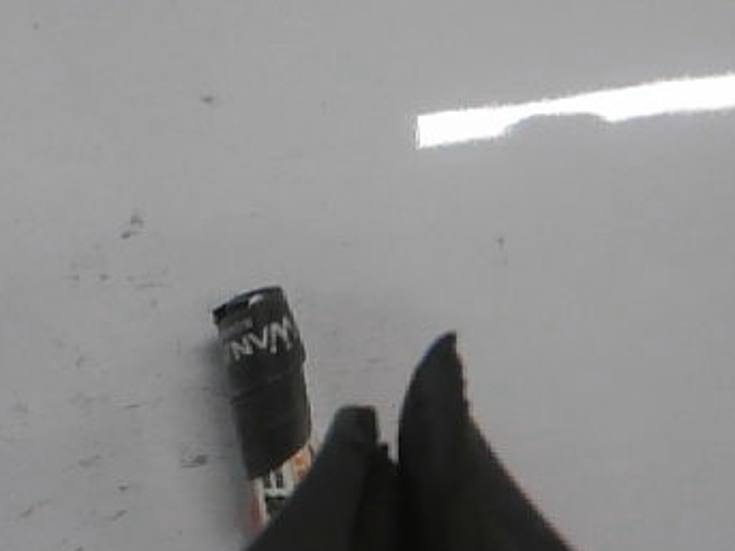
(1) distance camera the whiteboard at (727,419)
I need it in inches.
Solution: 11.7 inches.
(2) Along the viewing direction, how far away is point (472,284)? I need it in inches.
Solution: 11.5 inches.
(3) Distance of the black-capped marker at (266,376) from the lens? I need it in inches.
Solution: 10.4 inches.
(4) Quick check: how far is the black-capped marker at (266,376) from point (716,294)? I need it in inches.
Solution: 5.0 inches.
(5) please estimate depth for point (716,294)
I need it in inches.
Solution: 11.5 inches.
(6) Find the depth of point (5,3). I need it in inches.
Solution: 11.2 inches.
